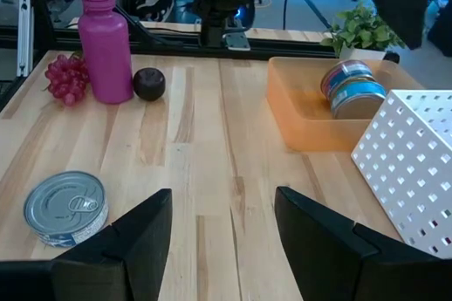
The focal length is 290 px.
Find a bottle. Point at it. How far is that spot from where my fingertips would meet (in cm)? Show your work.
Where the fingertips would meet: at (230, 203), depth ≈ 10.9 cm
Bottle: at (102, 24), depth ≈ 40.7 cm
Forward = object depth − fingertip depth = 40.7 − 10.9 = 29.8 cm
Right of the fingertips ≈ -15.5 cm
Down from the fingertips ≈ -20.6 cm
Total distance = √(forward² + right² + down²) = √(29.8² + (-15.5)² + (-20.6)²) = 39.4 cm
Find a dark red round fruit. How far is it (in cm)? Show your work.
Position in the image: (148, 79)
Edge pixels: (133, 84), (165, 84)
Span in the image = 165 − 133 = 32 px
Physical span ≈ 5.5 cm
Depth = focal length × physical span ÷ span in the image = 290 × 5.5 ÷ 32 = 49.8 cm
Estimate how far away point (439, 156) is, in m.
0.293
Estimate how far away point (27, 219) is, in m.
0.295
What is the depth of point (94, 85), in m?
0.474
